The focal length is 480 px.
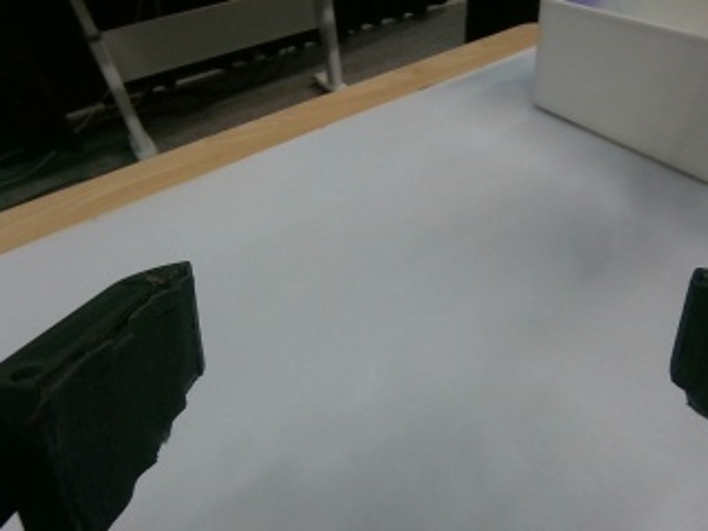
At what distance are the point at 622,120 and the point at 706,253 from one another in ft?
0.429

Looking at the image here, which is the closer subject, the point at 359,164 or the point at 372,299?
the point at 372,299

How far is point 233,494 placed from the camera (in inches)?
8.36

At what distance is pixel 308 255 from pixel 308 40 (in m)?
2.180

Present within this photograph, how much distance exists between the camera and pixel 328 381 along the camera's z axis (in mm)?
248

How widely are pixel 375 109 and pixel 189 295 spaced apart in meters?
0.402

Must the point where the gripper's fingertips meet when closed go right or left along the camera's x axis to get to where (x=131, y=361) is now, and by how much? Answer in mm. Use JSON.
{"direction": "left", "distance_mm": 50}

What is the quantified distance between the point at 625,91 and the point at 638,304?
18.0 cm

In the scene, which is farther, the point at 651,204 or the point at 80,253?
the point at 80,253

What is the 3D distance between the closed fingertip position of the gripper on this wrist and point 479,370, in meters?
0.145

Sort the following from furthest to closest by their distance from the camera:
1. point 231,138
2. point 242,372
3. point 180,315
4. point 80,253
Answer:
point 231,138
point 80,253
point 242,372
point 180,315

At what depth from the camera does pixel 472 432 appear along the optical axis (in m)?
0.219

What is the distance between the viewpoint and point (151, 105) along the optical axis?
6.501 ft

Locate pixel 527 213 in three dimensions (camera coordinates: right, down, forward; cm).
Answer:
(12.1, -3.6, 32.6)

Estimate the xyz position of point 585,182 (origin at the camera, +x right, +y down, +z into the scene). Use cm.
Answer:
(17.1, -6.2, 34.3)

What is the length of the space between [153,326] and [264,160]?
34.7 cm

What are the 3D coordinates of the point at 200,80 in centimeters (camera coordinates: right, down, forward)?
(-65.0, -78.6, 209.5)

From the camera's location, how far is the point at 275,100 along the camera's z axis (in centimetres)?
192.9

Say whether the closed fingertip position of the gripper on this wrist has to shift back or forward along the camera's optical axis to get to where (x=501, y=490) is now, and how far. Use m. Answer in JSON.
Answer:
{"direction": "forward", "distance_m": 0.087}

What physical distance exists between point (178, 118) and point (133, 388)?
201.2 cm

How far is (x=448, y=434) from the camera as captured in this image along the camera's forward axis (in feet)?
0.720

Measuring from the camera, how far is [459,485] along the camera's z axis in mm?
203

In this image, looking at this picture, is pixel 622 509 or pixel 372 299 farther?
pixel 372 299

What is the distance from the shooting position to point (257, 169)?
39.7 centimetres

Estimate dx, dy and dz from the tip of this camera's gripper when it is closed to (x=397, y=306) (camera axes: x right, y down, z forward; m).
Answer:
(0.007, 0.016, 0.166)

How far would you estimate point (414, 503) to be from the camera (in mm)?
200

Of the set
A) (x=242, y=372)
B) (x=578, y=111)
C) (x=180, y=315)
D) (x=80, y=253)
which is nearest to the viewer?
(x=180, y=315)
